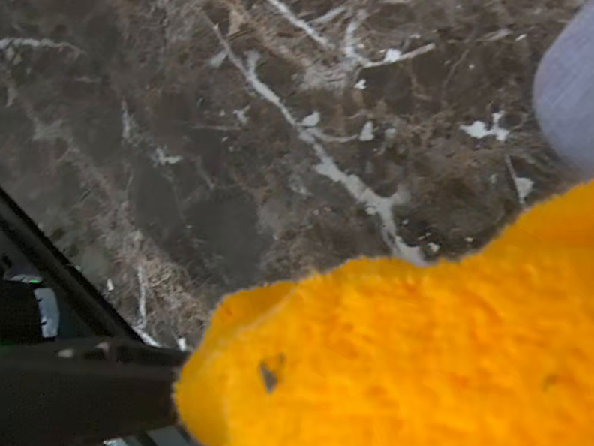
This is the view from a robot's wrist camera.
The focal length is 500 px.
Camera distance of the spot at x=1, y=167?
=> 20.2 inches from the camera.
Tell me which of the spot at x=136, y=79 and the spot at x=331, y=2 sits nearer to the lens.
=> The spot at x=331, y=2 is nearer.
Which is nearer to us in this shot, the spot at x=544, y=409 or the spot at x=125, y=209?
=> It looks like the spot at x=544, y=409 is nearer.
Guess how far the spot at x=178, y=339 is from the lens.
=> Around 14.1 inches.
Can you tell how far the spot at x=67, y=368 is from the camera?
=> Maybe 4.8 inches.
Roughly how far is the spot at x=136, y=79 from the spot at x=544, y=409 in the actual scene?
=> They're about 15.6 inches apart.
